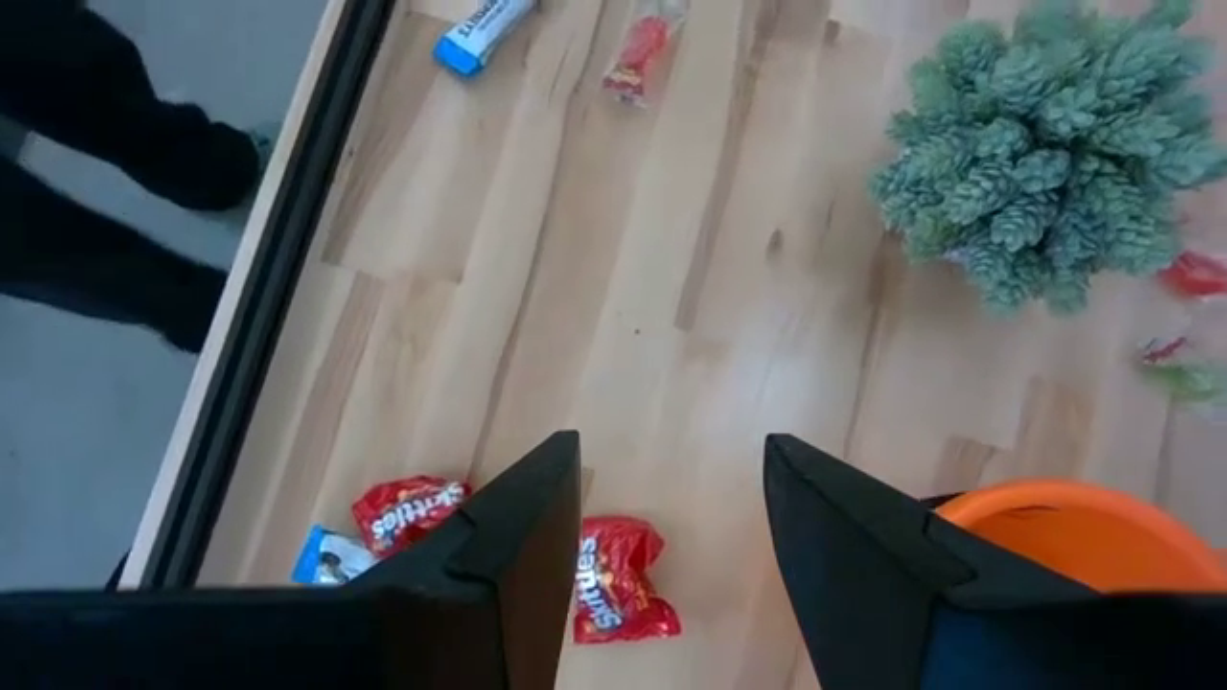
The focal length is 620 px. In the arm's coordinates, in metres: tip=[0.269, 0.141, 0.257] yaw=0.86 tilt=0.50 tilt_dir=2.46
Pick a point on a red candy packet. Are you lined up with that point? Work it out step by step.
Red candy packet: at (624, 614)
Spot straight below the gripper: (646, 449)
Gap right in the picture ≈ -0.014 m
Gap up in the picture ≈ -0.090 m
Picture right, in the arm's axes = (cos(yaw), sin(yaw)) = (cos(0.86), sin(0.86)) = (0.652, 0.758)
Picture up, in the arm's axes = (-sin(yaw), cos(yaw)) = (-0.758, 0.652)
Move = gap right · picture right + gap up · picture up = -0.014 · (0.652, 0.758) + (-0.090) · (-0.758, 0.652) = (0.059, -0.069) m
New position = tip + move = (0.269, 0.141) + (0.059, -0.069) = (0.328, 0.072) m
Length of the move = √(0.059² + (-0.069)²) = 0.091 m
Lined up (within 0.02 m)? 0.091 ≥ 0.02, so no
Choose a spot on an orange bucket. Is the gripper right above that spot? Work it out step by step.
Orange bucket: at (1076, 526)
Spot straight below the gripper: (646, 449)
Gap right in the picture ≈ 0.188 m
Gap up in the picture ≈ -0.034 m
Picture right, in the arm's axes = (cos(yaw), sin(yaw)) = (cos(0.86), sin(0.86)) = (0.652, 0.758)
Picture up, in the arm's axes = (-sin(yaw), cos(yaw)) = (-0.758, 0.652)
Move = gap right · picture right + gap up · picture up = 0.188 · (0.652, 0.758) + (-0.034) · (-0.758, 0.652) = (0.148, 0.120) m
New position = tip + move = (0.269, 0.141) + (0.148, 0.120) = (0.417, 0.261) m
Length of the move = √(0.148² + 0.120²) = 0.191 m
Lined up (within 0.02 m)? 0.191 ≥ 0.02, so no
